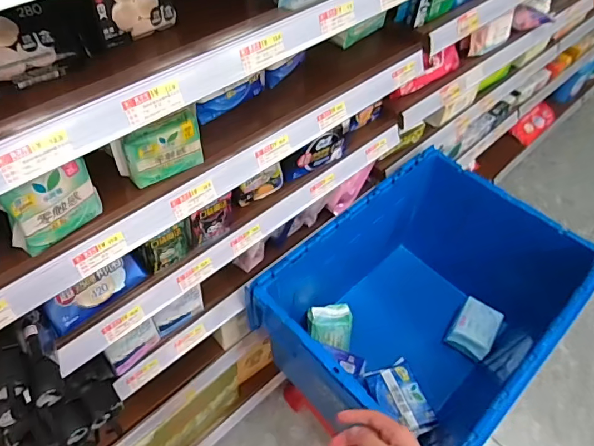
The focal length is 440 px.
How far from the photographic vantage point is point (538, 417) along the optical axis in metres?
1.580

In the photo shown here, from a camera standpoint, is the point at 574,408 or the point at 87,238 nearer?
the point at 87,238

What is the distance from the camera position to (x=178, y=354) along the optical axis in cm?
85.9

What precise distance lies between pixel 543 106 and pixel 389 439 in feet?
6.950

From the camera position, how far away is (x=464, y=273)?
4.397ft

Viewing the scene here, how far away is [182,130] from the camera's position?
20.80 inches

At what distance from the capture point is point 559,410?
5.253 ft

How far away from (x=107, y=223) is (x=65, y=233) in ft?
0.163

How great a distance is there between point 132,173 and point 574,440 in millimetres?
1632

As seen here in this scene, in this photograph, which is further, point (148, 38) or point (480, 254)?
point (480, 254)

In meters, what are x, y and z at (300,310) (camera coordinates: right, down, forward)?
(0.003, 0.200, 1.059)

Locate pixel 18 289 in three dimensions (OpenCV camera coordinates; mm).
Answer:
(-312, 75, 467)

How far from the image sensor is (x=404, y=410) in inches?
38.02

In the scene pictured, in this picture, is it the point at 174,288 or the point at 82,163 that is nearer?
the point at 82,163

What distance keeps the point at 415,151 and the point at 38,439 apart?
1023mm

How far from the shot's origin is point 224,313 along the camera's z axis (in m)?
0.913

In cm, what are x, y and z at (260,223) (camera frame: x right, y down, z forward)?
(-6.7, 0.0, 78.4)

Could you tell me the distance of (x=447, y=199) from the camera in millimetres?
1224

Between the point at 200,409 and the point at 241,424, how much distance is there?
0.293 metres

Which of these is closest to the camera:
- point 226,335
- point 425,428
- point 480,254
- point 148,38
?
point 148,38

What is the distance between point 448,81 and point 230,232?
2.123ft

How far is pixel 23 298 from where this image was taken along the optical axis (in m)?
0.471

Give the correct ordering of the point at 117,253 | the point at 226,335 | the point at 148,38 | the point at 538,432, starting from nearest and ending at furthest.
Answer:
the point at 148,38
the point at 117,253
the point at 226,335
the point at 538,432
